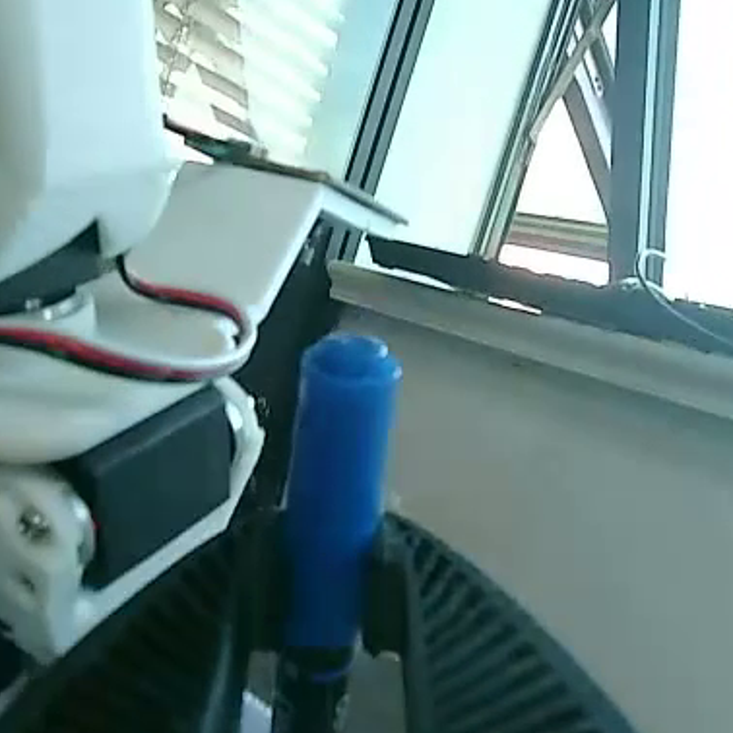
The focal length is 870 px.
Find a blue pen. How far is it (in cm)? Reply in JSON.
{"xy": [332, 425], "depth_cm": 11.5}
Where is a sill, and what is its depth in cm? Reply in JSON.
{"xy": [726, 386], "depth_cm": 45.3}
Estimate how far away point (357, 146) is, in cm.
76.8
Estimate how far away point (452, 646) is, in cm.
9.8
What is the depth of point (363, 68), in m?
0.773
